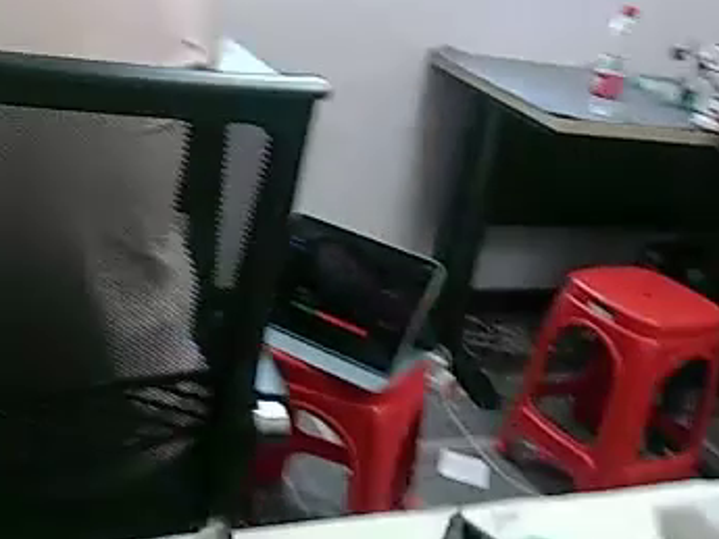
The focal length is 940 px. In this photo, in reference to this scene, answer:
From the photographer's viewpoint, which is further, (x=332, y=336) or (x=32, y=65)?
(x=332, y=336)

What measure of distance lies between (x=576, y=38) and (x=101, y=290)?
7.841 ft

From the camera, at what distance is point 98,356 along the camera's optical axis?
756 millimetres

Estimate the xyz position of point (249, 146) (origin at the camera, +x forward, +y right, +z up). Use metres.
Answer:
(0.678, -0.079, 0.087)

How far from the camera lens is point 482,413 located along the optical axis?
2.22 m

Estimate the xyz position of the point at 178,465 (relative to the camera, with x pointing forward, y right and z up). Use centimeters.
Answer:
(82.2, -16.2, -17.5)

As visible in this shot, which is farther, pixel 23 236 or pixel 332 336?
pixel 332 336

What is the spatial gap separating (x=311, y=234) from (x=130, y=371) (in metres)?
0.69

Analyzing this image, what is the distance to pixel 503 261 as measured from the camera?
2.73 m

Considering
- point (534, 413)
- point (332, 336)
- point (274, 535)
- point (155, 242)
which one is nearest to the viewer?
point (274, 535)

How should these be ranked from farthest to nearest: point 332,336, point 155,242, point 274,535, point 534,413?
point 534,413
point 332,336
point 155,242
point 274,535

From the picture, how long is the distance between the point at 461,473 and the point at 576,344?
421 mm

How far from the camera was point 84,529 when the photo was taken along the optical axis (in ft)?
2.57

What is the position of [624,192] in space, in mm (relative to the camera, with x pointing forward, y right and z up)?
(2716, 732, 210)

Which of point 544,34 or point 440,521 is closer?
point 440,521

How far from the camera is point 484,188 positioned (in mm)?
2541

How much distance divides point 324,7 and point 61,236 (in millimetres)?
1977

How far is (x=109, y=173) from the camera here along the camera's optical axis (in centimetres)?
68.9

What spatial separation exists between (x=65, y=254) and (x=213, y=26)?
22.4cm

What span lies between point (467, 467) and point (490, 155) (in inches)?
35.60

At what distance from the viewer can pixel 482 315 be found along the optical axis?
2.73 meters

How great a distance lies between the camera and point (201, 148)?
675 millimetres

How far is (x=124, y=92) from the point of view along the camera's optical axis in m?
0.61
